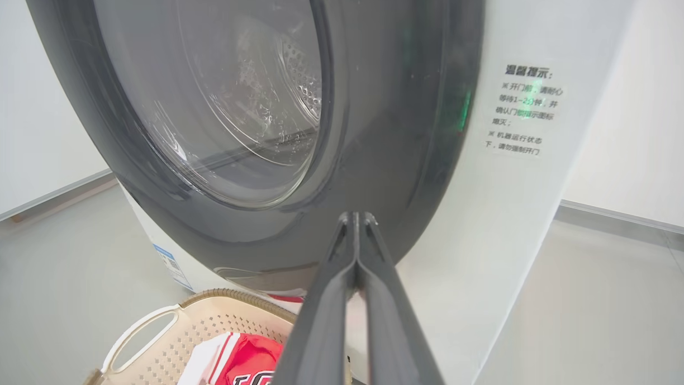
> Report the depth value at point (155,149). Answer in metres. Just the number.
0.344
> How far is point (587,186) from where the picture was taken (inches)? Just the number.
27.1
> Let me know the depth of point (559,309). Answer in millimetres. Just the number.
520
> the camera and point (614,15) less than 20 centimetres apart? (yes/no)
yes
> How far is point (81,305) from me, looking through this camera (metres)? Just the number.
0.578
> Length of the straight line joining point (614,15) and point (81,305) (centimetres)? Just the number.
90.9
